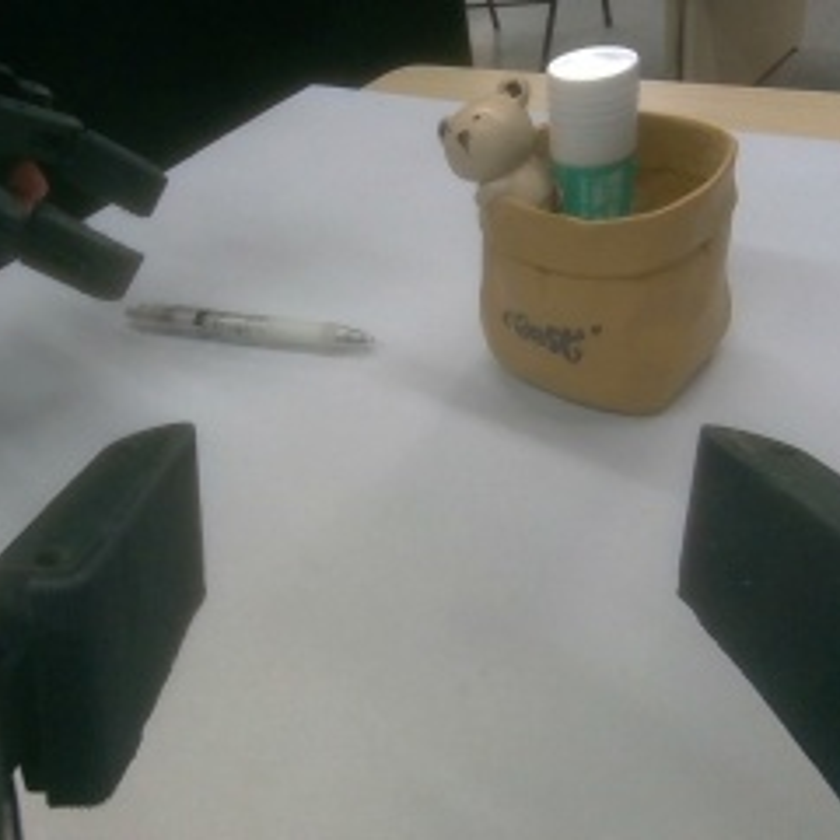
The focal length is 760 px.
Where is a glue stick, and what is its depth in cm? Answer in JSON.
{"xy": [593, 75], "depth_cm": 21.0}
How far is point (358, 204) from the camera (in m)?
0.432
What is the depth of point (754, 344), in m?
0.273
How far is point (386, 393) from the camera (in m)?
0.303
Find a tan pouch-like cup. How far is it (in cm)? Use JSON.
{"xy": [603, 288], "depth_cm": 22.7}
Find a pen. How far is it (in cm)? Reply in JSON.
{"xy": [264, 330], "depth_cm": 34.7}
